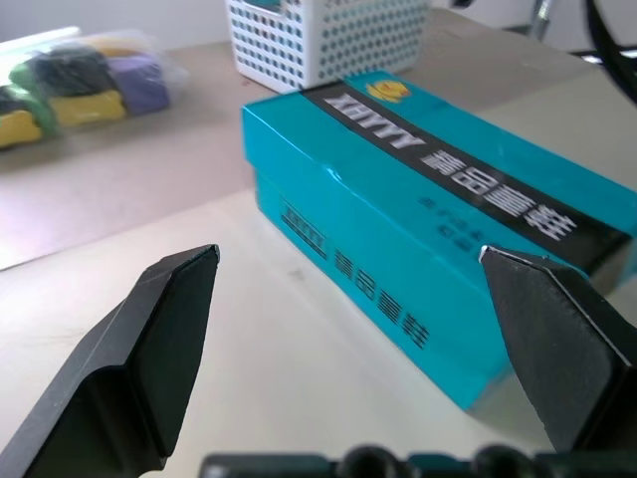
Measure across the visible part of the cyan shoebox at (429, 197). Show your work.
Physical span ≈ 13.0 cm
Edges: (341, 287), (499, 128)
Span in the image = √((499 − 341)² + (287 − 128)²) = 224 px
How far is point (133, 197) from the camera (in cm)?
28.9
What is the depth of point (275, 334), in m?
0.207
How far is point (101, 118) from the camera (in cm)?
34.5
